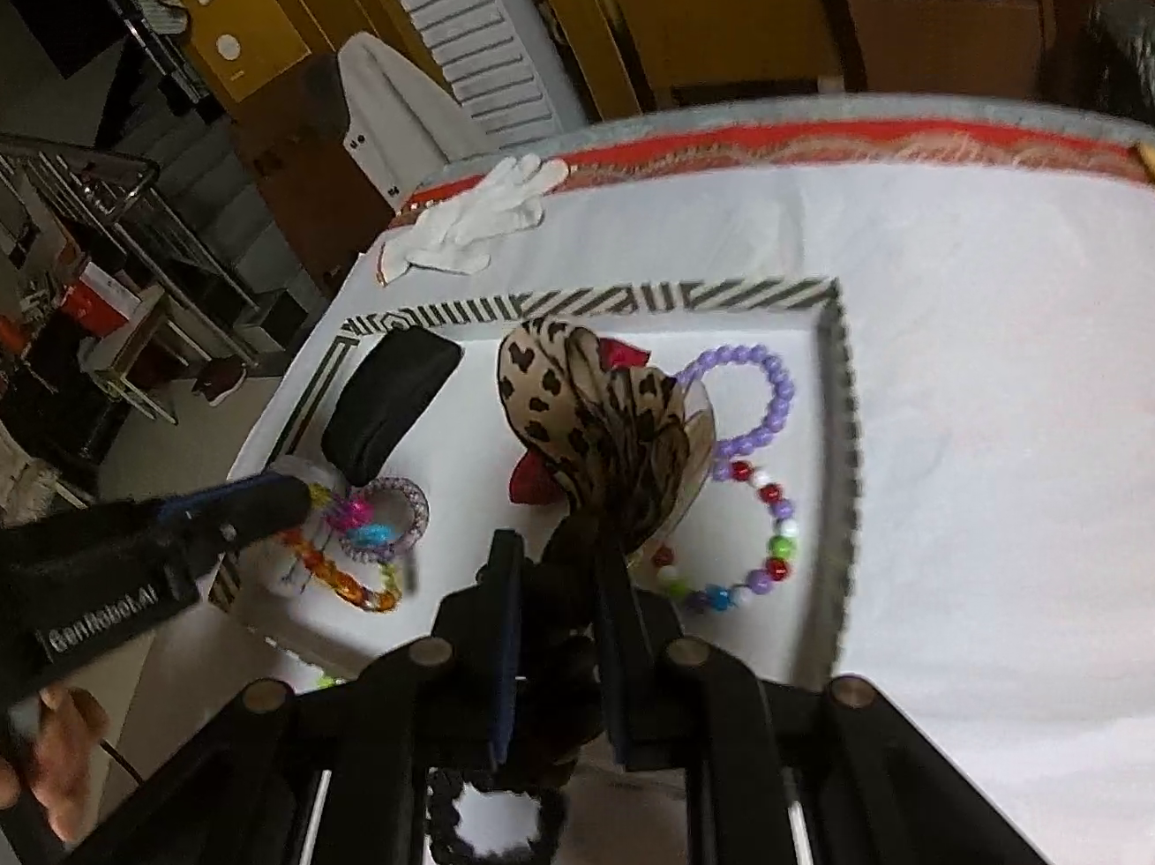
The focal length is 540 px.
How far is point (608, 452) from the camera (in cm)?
13.2
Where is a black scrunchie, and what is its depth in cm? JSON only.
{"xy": [525, 862], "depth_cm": 15.8}
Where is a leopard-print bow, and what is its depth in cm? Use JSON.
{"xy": [618, 436], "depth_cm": 13.2}
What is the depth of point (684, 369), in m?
0.27
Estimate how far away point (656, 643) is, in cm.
8.3
